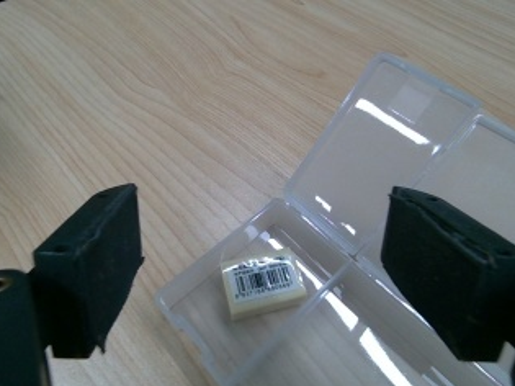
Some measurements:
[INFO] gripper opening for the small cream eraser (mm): 32
